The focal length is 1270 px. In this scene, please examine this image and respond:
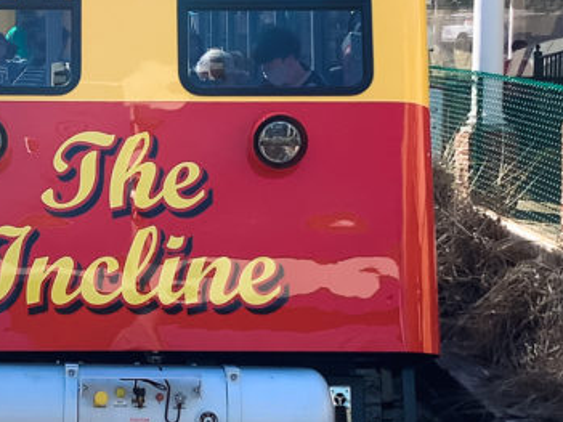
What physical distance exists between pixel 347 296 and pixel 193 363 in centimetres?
61

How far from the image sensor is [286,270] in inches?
183

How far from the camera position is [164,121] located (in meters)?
4.63

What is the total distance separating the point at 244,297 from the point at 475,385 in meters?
2.67

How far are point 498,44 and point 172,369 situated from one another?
8533mm

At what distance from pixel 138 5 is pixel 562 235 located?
13.1ft

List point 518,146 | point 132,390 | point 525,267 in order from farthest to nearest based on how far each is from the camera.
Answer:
point 518,146
point 525,267
point 132,390

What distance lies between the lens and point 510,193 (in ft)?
27.7

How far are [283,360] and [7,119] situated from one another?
4.38ft

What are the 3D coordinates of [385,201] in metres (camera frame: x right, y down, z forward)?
(0.38, -0.04, 4.72)

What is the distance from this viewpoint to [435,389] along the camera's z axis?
7.45m

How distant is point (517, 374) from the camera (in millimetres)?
6798

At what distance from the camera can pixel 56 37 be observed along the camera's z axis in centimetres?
463

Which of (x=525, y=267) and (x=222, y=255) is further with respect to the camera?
(x=525, y=267)

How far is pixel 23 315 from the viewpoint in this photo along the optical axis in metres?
4.50

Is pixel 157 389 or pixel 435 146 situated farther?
pixel 435 146

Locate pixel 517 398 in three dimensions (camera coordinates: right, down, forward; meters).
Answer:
(1.17, 0.94, 6.57)

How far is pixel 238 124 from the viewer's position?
467cm

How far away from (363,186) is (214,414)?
1.00 meters

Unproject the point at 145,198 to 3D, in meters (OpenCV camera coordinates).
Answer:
(-0.49, -0.05, 4.57)

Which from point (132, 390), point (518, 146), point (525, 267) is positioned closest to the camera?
point (132, 390)

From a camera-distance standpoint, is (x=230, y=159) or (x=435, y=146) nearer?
(x=230, y=159)

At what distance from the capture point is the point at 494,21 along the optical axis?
40.7 feet
